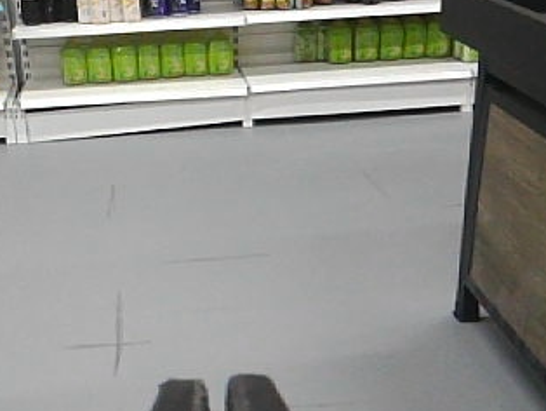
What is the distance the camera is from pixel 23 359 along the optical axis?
1829 mm

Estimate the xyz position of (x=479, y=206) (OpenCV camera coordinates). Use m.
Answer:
(0.434, 0.003, 1.869)

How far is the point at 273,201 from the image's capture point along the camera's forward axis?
2744 mm

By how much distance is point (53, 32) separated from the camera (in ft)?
10.735

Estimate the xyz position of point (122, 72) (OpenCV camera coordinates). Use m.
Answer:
(-0.613, -0.542, 3.488)

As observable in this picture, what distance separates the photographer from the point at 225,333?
1.929 meters

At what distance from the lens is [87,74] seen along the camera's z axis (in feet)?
11.382

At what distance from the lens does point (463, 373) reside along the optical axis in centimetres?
183.2

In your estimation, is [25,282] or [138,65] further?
[138,65]

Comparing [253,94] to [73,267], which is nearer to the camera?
[73,267]

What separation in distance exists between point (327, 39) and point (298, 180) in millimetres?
959

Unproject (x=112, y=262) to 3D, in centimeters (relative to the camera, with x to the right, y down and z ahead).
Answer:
(-43.2, 15.3, 228.2)

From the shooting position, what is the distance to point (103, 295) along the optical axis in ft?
6.947

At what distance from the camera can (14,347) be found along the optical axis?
1875 millimetres

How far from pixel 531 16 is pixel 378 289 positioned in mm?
934

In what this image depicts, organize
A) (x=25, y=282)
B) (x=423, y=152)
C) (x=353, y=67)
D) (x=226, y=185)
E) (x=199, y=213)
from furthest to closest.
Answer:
(x=353, y=67) > (x=423, y=152) > (x=226, y=185) > (x=199, y=213) > (x=25, y=282)

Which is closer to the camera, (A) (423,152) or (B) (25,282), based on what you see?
(B) (25,282)

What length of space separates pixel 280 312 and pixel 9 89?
1.920 m

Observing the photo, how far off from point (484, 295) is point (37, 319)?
1015 mm

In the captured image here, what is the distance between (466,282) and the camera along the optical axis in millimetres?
1988

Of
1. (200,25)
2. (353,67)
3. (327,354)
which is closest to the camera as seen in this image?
(327,354)

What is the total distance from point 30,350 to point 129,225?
2.273ft

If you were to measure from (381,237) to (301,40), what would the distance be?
4.707ft
